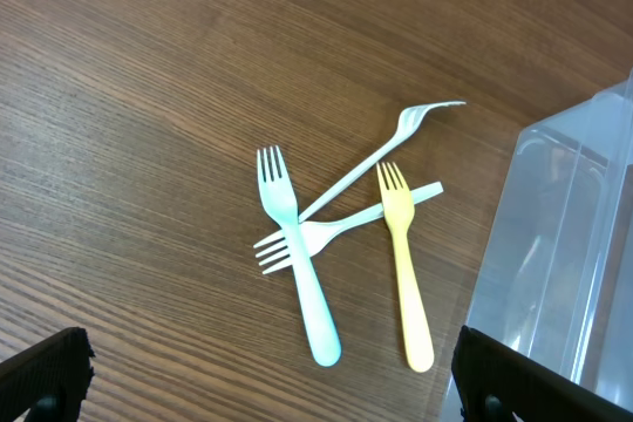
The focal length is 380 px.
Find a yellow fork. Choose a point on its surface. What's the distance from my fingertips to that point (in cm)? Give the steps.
Where the fingertips would meet: at (270, 346), depth ≈ 9.5 cm
Yellow fork: at (394, 188), depth ≈ 29.2 cm
Ahead = object depth - fingertip depth = 29.2 - 9.5 = 19.7 cm
Right of the fingertips ≈ 9.3 cm
Down from the fingertips ≈ -5.2 cm
Straight-line distance = sqrt(ahead^2 + right^2 + down^2) = sqrt(19.7^2 + 9.3^2 + (-5.2)^2) = 22.4 cm
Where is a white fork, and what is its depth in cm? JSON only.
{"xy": [318, 232], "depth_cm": 27.3}
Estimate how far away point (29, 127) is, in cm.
24.6
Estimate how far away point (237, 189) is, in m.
0.271
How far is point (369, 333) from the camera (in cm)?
27.9
